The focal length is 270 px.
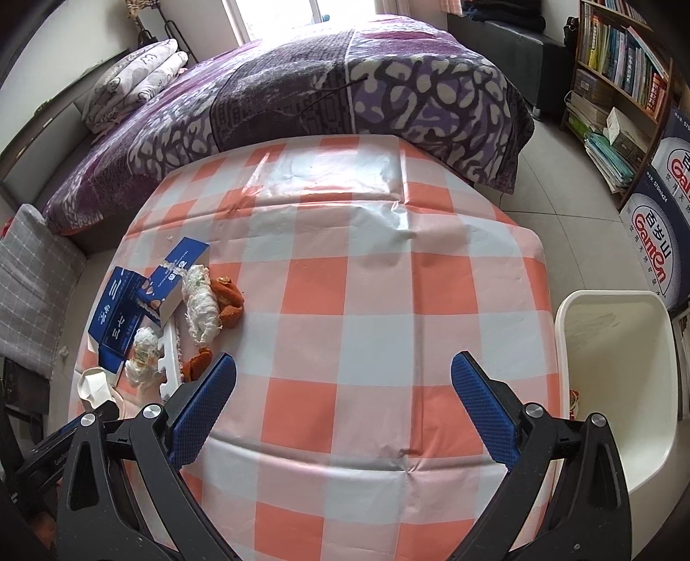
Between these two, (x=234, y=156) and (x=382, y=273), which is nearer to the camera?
(x=382, y=273)

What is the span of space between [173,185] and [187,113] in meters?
0.174

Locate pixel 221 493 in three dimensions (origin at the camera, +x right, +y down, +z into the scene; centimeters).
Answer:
(-10.5, 17.9, 15.4)

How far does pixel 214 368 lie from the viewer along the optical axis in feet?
0.308

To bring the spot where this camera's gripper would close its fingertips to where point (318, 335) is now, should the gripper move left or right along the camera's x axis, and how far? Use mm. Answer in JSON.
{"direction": "left", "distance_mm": 23}

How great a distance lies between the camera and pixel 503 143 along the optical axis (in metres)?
0.346

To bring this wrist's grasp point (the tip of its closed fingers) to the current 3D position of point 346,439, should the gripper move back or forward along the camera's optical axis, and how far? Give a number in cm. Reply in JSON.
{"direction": "forward", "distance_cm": 4.0}

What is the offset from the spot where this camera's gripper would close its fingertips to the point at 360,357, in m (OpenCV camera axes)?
(0.011, 0.021, 0.069)

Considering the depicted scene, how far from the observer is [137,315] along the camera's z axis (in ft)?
0.818

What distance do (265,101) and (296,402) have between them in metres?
0.444

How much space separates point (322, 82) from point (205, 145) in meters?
0.255

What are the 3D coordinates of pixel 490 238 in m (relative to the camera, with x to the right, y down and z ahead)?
(0.140, -0.042, 0.228)

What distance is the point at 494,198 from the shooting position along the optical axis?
582 mm

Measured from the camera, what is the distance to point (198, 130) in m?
0.396

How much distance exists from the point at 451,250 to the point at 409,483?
19.6 centimetres

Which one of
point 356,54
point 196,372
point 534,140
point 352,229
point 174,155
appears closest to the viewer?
point 196,372

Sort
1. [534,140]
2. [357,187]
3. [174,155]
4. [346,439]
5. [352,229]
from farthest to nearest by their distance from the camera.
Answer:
1. [534,140]
2. [174,155]
3. [357,187]
4. [352,229]
5. [346,439]

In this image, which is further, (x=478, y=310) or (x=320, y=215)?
(x=320, y=215)

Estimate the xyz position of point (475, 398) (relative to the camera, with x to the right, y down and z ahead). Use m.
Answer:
(0.050, 0.044, 0.086)

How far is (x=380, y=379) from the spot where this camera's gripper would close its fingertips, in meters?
0.072

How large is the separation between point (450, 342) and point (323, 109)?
385mm

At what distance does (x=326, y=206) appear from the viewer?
269mm

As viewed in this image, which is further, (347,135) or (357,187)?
(347,135)

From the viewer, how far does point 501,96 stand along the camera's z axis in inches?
11.86

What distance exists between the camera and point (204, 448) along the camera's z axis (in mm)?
176

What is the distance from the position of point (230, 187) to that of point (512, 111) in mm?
491

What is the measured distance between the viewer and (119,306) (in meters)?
0.232
